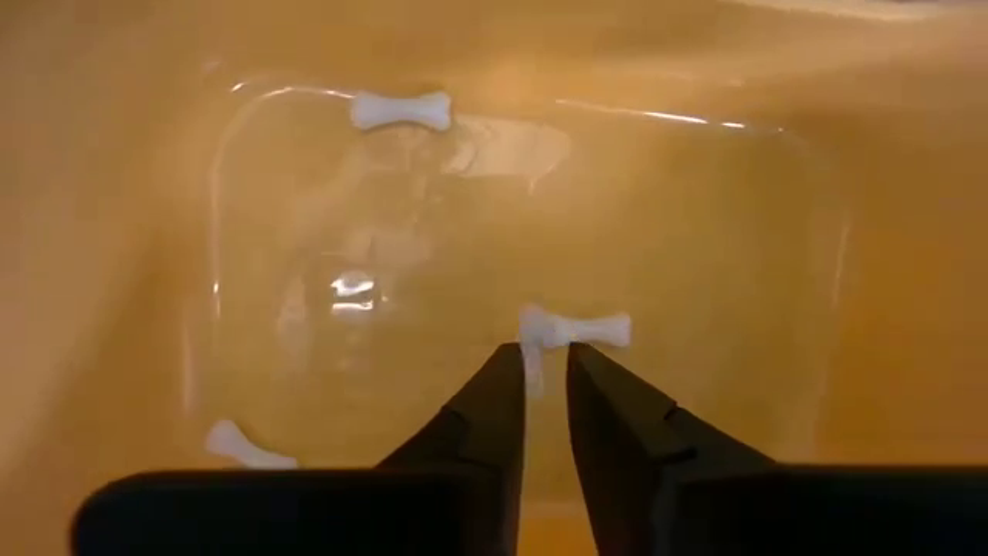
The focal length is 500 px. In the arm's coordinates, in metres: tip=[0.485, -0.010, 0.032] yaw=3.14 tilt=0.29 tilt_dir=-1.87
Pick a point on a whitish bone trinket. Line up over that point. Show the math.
Whitish bone trinket: at (579, 328)
Going straight down, the gripper lands at: (532, 335)
Error right in the image: about 0.013 m
Error up in the image: about 0.002 m
Image right, in the arm's axes = (cos(yaw), sin(yaw)) = (cos(3.14), sin(3.14)) = (-1.000, 0.002)
Image up, in the arm's axes = (-sin(yaw), cos(yaw)) = (-0.002, -1.000)
Move = error right * image right + error up * image up = 0.013 * (-1.000, 0.002) + 0.002 * (-0.002, -1.000) = (-0.013, -0.002) m
New position = tip + move = (0.485, -0.010) + (-0.013, -0.002) = (0.472, -0.012) m
Length of the move = sqrt((-0.013)^2 + (-0.002)^2) = 0.013 m
Lined up before the move (within 0.02 m)? 0.013 < 0.02, so yes
